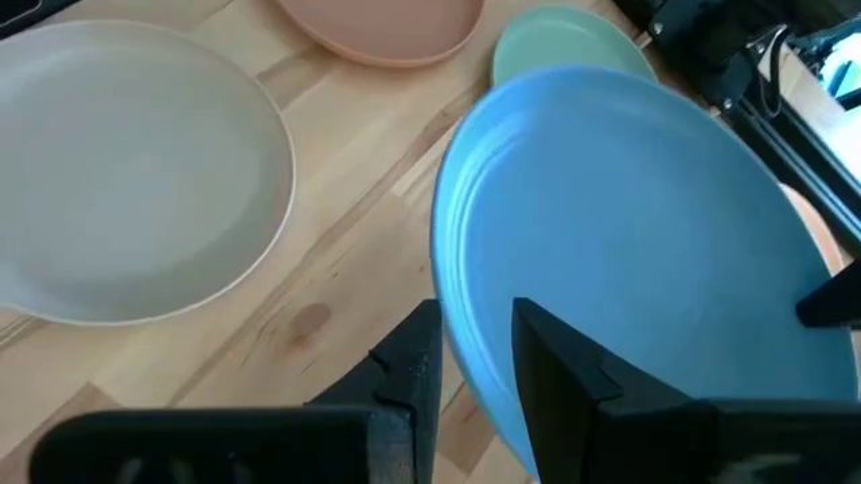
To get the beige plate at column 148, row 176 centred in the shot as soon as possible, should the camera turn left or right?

left

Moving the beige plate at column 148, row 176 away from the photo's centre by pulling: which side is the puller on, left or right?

left

